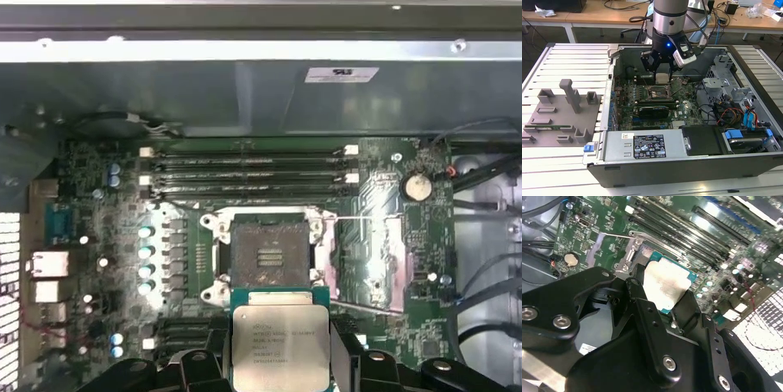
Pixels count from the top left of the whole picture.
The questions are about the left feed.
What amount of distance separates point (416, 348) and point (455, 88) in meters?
0.20

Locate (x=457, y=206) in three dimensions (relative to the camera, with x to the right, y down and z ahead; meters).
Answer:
(0.163, 0.009, 0.280)

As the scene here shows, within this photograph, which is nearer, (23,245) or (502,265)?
(23,245)

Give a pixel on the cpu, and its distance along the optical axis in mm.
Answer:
[281,346], 144 mm

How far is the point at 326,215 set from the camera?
261mm

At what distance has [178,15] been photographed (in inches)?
4.46

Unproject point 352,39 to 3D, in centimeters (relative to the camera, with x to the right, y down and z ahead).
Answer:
(3.1, -5.3, 11.6)

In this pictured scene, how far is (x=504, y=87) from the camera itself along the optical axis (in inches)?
6.32

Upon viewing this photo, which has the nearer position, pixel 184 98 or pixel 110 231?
pixel 184 98

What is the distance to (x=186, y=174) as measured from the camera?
0.26 m

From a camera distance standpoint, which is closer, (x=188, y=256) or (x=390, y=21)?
(x=390, y=21)

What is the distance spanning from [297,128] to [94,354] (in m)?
0.23

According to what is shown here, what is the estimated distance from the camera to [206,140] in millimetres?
265

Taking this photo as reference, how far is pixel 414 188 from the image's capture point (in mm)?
259

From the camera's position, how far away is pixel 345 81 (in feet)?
0.53

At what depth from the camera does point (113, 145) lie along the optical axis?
0.863 feet

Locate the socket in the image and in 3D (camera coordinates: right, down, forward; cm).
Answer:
[266, 256], at (0.5, 4.6, 25.6)

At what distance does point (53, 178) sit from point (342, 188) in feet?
0.71

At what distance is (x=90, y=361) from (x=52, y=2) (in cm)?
24.2
